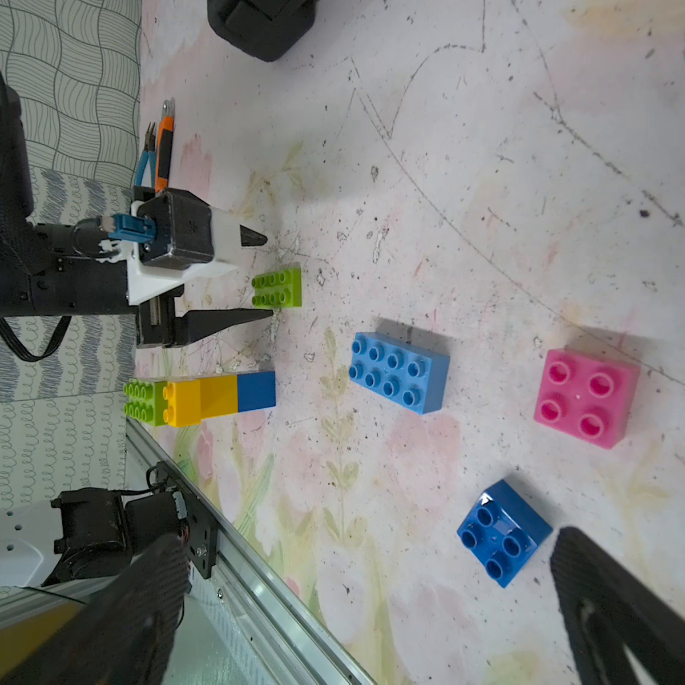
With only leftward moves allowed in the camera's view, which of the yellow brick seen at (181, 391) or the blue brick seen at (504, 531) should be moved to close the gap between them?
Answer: The blue brick.
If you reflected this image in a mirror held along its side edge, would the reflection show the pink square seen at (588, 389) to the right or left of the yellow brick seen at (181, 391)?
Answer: Left.
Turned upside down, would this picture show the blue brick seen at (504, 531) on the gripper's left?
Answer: Yes.
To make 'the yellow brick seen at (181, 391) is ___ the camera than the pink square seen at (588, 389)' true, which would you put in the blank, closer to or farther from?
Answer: Farther from.
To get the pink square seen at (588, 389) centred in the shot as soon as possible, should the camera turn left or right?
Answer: Right.
